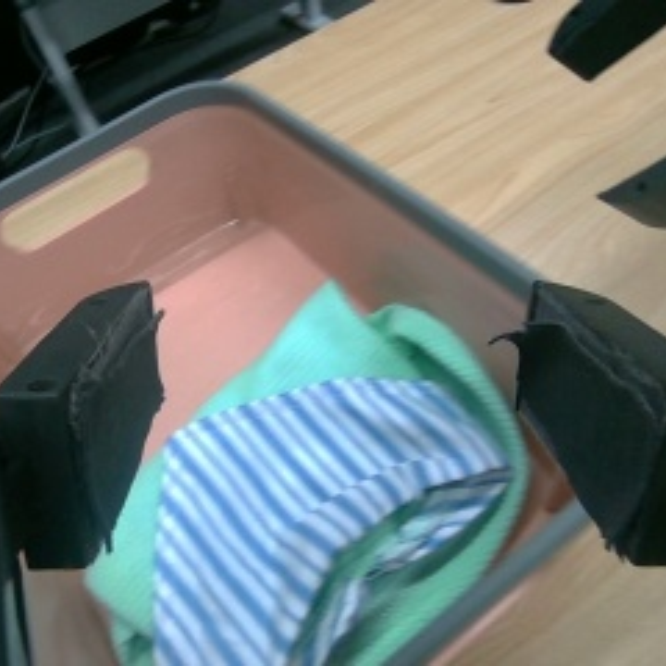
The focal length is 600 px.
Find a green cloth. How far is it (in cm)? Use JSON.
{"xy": [334, 345], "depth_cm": 26.2}
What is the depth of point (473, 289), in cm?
21.7
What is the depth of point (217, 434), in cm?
24.2
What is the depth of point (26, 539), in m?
0.076
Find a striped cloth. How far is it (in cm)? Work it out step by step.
Pixel: (342, 450)
Opposite edges: (162, 521), (467, 521)
Apparent size = 467 − 162 = 305 px
Physical size ≈ 11.2 cm
Distance = focal length × physical size / apparent size = 600 × 11.2 / 305 = 22.0 cm
